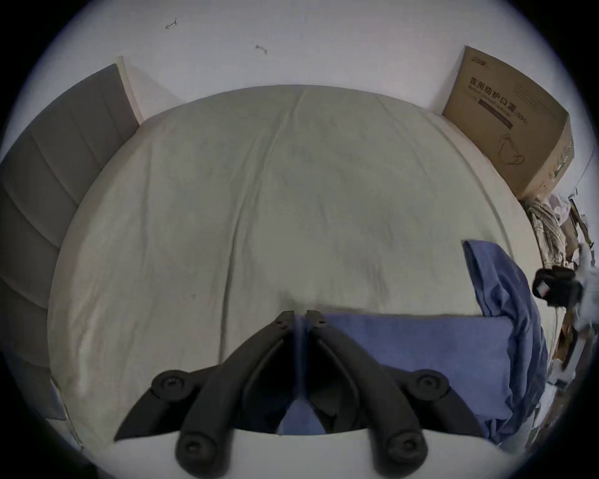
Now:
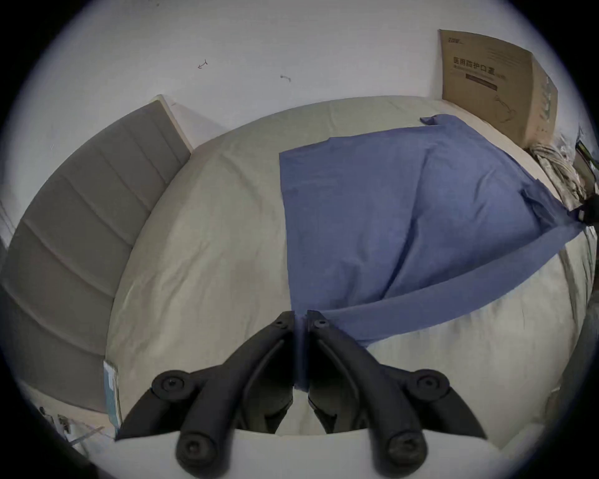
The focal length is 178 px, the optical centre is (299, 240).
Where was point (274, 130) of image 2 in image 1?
[218, 114]
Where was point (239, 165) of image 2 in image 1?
[153, 166]
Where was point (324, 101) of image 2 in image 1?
[301, 84]
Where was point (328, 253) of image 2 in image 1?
hidden
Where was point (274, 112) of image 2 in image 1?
[238, 87]
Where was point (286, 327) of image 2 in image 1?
on the gripper
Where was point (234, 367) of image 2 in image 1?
on the gripper
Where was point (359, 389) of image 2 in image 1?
on the gripper
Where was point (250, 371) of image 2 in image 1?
on the gripper
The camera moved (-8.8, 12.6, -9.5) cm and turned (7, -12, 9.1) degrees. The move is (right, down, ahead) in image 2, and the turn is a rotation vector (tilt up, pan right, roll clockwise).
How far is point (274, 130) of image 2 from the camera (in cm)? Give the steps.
Match in image 1: (218, 114)
Lens distortion: too large to triangulate
Estimated depth: about 52.4 cm
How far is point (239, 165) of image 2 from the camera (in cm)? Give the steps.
Match in image 1: (153, 166)
Lens distortion: too large to triangulate
Estimated depth: about 41.0 cm
